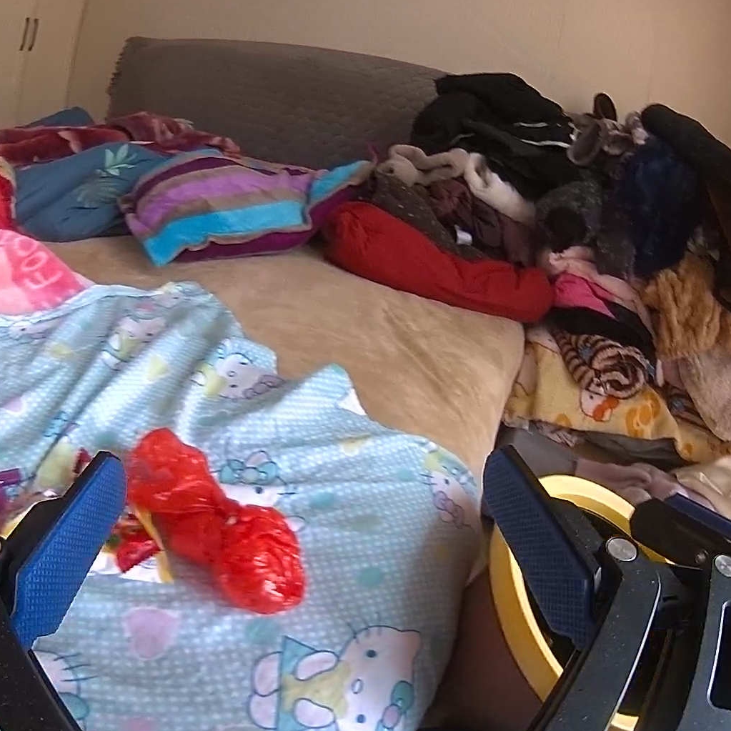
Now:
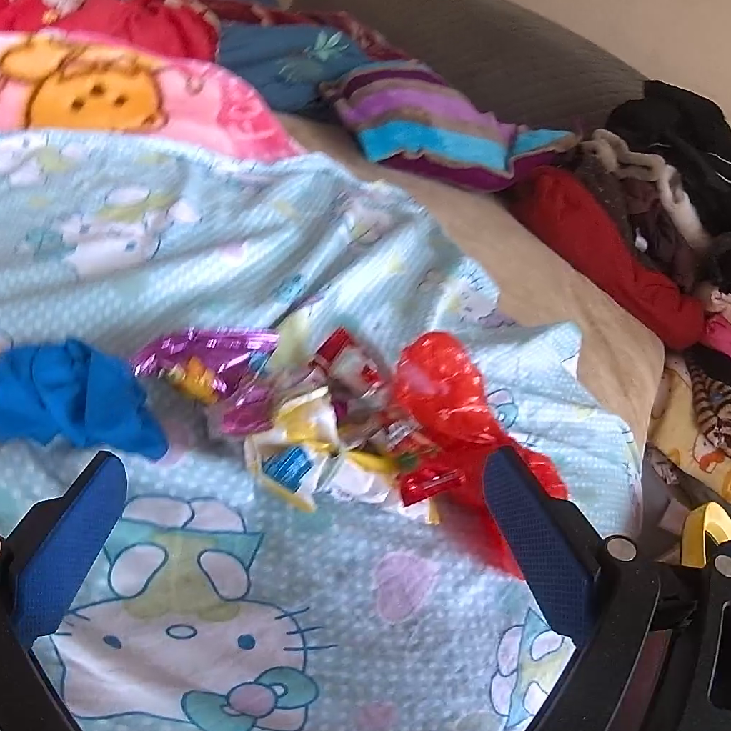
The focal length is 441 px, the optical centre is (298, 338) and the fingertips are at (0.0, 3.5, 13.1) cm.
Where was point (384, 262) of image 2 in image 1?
[142, 372]
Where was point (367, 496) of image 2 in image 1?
[105, 570]
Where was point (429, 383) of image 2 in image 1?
[155, 472]
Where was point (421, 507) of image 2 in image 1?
[146, 572]
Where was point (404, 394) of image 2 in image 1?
[133, 486]
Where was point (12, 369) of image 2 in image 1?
out of view
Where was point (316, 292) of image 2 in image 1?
[76, 420]
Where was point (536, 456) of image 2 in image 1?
[250, 511]
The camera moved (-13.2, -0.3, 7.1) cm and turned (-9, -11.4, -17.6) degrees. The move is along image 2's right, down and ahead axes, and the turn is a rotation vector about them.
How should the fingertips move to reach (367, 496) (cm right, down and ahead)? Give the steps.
In image 1: (105, 570)
Lens distortion: too large to triangulate
Estimated depth ≈ 18.5 cm
Right of the camera ≈ 3.0 cm
Down from the camera ≈ 7.0 cm
Offset = (right, down, depth) - fingertips = (3.0, 7.0, 18.5) - (0.0, 3.5, 13.1) = (3.0, 3.5, 5.4) cm
Would closing now pinch that exact spot? no
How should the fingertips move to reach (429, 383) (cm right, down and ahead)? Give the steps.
In image 1: (155, 472)
Lens distortion: too large to triangulate
Estimated depth ≈ 23.6 cm
Right of the camera ≈ 7.3 cm
Down from the camera ≈ 2.5 cm
Offset = (right, down, depth) - fingertips = (7.3, 2.5, 23.6) - (0.0, 3.5, 13.1) = (7.3, -1.0, 10.5) cm
Would closing now pinch that exact spot? no
